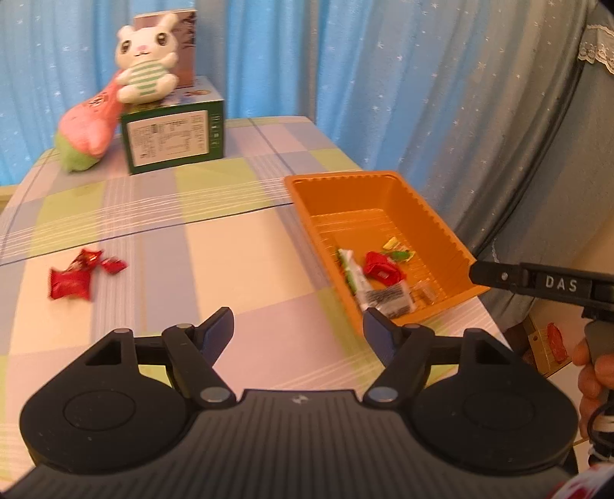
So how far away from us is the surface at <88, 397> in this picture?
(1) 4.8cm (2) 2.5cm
(1)
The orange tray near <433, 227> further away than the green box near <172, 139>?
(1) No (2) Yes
(1)
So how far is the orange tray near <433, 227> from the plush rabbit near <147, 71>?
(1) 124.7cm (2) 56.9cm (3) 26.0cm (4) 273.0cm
(2)
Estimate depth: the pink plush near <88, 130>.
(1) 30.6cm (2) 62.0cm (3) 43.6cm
(3)
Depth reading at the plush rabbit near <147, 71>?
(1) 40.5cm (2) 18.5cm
(1)
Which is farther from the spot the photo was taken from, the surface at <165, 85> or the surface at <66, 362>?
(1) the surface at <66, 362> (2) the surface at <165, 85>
(2)
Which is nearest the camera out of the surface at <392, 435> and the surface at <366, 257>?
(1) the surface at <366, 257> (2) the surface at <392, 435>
(2)
